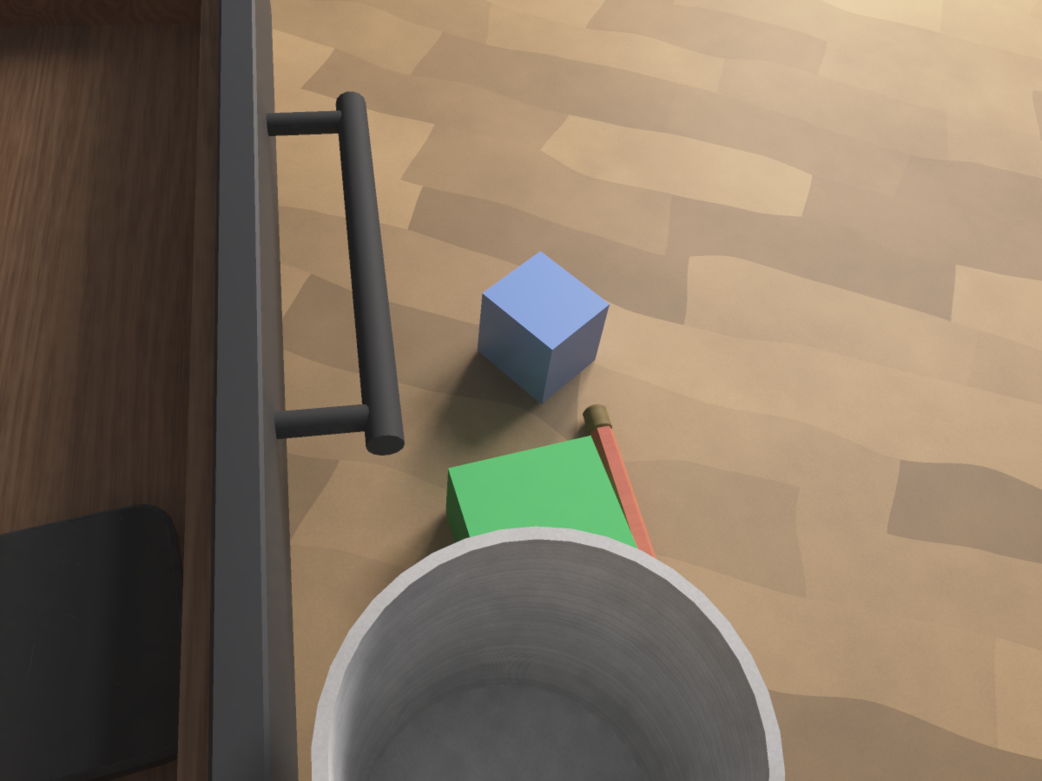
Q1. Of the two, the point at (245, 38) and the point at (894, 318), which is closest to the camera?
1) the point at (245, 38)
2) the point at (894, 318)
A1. 1)

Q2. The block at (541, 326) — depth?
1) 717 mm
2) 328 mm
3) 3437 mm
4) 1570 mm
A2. 2)

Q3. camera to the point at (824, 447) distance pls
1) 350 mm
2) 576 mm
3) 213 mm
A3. 1)

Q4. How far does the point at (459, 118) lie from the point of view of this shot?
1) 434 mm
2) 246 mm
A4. 1)

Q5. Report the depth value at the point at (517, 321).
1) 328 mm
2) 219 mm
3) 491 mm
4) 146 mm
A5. 1)

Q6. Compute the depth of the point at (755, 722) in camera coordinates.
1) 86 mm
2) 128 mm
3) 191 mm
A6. 3)

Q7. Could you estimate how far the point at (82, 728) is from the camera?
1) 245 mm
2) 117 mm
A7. 1)

